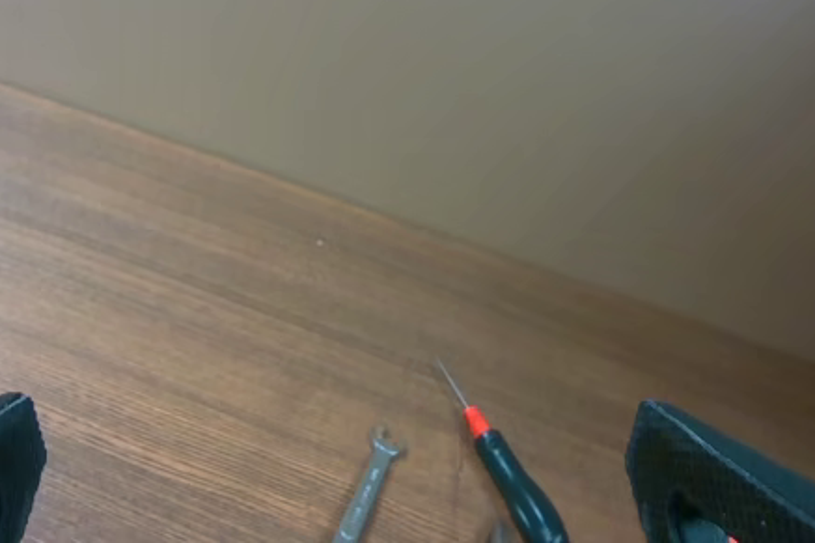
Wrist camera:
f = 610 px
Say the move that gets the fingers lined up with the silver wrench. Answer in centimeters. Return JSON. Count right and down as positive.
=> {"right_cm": 2.9, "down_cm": 19.9}
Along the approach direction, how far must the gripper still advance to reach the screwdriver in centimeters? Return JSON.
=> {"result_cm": 15.6}
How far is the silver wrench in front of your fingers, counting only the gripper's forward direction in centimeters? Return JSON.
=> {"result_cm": 18.4}
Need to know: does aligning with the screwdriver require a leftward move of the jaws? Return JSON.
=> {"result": false}
